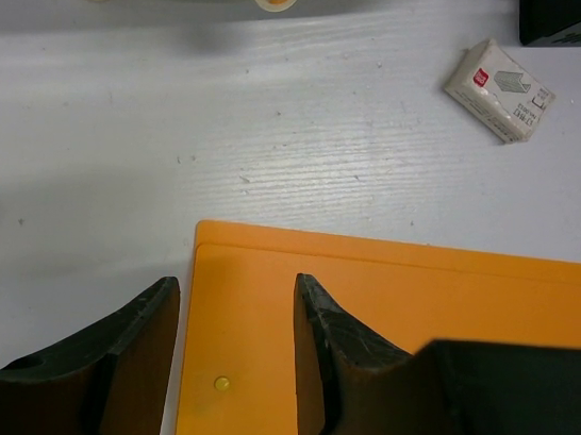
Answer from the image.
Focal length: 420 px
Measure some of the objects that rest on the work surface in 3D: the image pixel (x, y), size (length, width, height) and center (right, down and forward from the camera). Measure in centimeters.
1. small white box: [487, 82], [5.5, 3.3, 1.6], [11.6, -6.9, 25.3] cm

